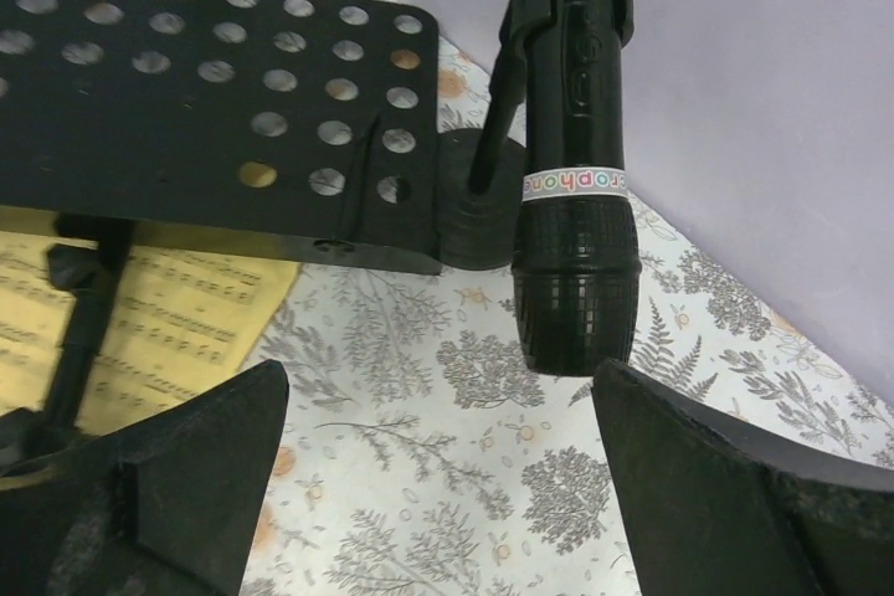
* **fingertip-to-black microphone at pixel (577, 266) distance:** 5.9 centimetres
